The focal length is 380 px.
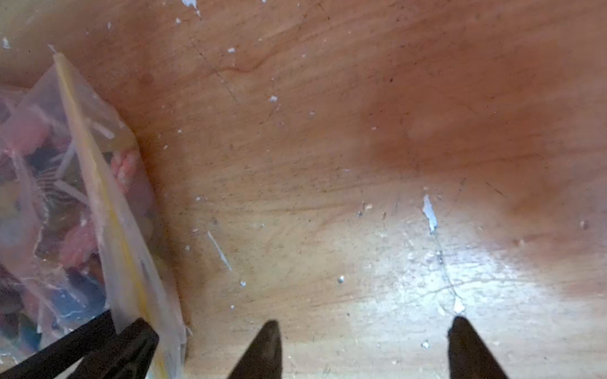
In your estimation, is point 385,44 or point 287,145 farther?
point 287,145

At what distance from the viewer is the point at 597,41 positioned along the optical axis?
0.09 metres

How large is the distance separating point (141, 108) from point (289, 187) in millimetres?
88

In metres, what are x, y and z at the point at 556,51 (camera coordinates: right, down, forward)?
(0.076, -0.038, 0.097)

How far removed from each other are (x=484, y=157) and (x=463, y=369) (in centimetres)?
6.3

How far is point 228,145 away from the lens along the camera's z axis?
0.17 metres

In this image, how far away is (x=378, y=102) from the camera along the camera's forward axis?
0.433 feet

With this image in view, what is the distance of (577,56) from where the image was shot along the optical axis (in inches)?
3.73

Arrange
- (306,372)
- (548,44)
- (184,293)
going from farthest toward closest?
(184,293) > (306,372) > (548,44)

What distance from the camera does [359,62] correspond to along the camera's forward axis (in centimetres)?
13.1

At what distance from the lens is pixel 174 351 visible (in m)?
0.21

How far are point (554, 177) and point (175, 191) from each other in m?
0.17

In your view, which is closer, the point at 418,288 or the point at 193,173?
the point at 418,288

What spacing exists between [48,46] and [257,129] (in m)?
0.14

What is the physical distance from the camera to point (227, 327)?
0.20 metres

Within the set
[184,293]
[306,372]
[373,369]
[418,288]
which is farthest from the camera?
[184,293]

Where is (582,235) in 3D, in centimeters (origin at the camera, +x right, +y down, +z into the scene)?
(8.8, 1.4, 10.9)

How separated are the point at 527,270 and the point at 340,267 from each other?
0.07 metres

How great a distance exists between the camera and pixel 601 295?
0.11 meters

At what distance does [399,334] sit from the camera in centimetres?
15.4

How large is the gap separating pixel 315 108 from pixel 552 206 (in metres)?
0.09

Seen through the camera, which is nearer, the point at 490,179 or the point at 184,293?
the point at 490,179

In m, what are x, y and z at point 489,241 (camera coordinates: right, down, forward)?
(0.065, 0.017, 0.125)
